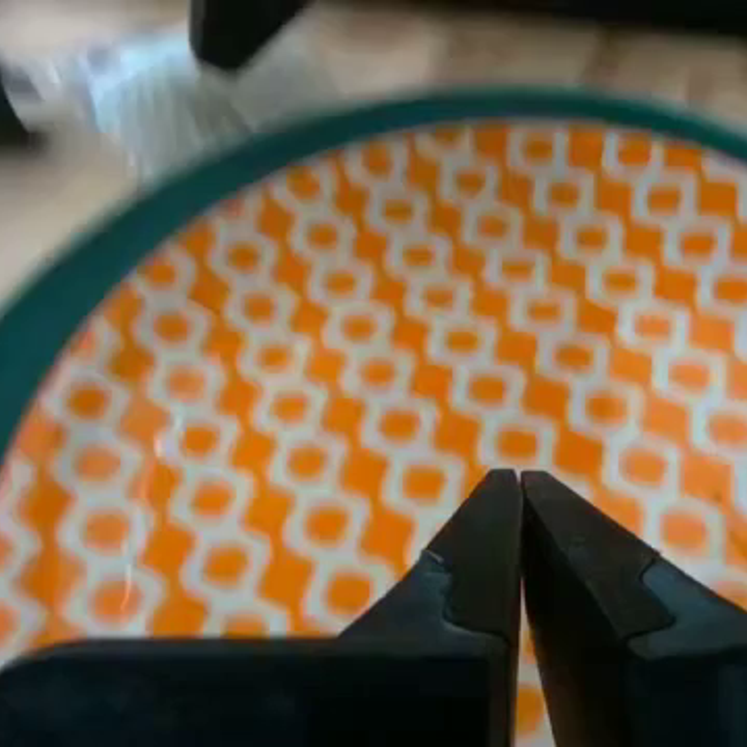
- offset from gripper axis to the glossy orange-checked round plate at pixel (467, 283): 0.3 inches to the left; 0.7 inches up
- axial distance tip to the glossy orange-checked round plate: 3.4 inches
